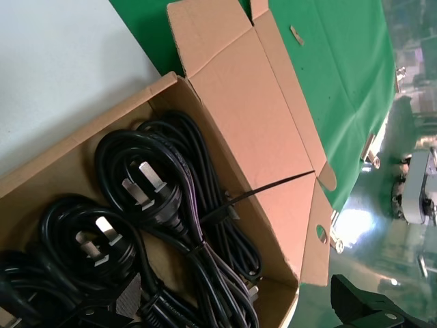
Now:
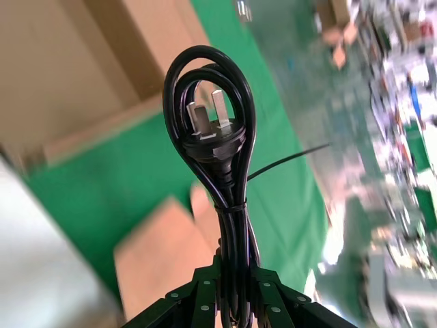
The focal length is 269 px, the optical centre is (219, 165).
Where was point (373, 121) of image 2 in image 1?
out of view
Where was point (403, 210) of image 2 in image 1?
out of view
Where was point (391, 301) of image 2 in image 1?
[426, 199]
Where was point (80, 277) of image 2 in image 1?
[128, 50]
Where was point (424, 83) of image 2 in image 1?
out of view
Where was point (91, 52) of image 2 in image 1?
out of view
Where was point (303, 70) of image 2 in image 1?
out of view
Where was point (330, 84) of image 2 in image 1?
out of view
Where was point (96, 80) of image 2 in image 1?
out of view
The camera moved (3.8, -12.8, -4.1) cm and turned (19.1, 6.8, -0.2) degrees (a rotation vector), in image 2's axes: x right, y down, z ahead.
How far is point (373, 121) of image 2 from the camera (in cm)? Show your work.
Same point in image 1: out of view, so can't triangulate
Depth by eye ≈ 557.2 cm
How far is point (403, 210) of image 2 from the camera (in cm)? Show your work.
Same point in image 1: out of view, so can't triangulate
Depth by eye ≈ 527.6 cm
